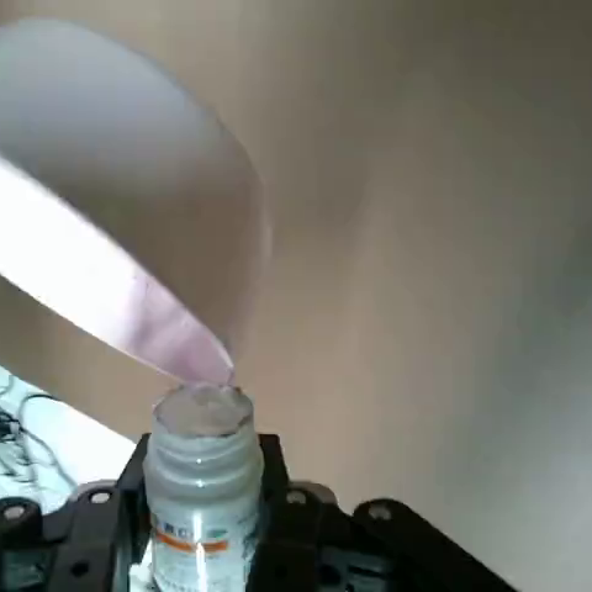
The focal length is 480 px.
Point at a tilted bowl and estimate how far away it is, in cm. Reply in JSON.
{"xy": [88, 197], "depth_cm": 11.2}
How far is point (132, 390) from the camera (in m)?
0.61
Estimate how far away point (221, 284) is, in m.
0.14
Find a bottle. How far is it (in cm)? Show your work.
Pixel: (204, 475)
Opposite edges: (146, 487), (262, 487)
Apparent size = 262 - 146 = 116 px
Actual size ≈ 2.9 cm
Distance = focal length × actual size / apparent size = 480 × 2.9 / 116 = 12.0 cm
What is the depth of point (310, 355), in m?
0.42
